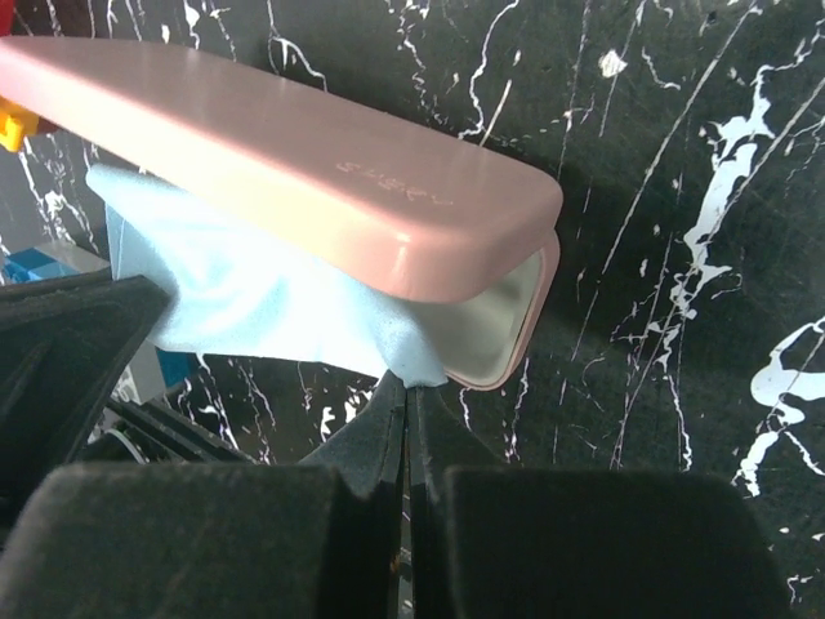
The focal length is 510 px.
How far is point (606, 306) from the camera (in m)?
0.160
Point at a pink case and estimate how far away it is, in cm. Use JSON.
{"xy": [431, 218], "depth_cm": 9.0}
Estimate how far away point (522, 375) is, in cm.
19.1
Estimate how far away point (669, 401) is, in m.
0.162
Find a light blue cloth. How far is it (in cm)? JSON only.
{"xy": [253, 295], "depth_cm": 16.1}
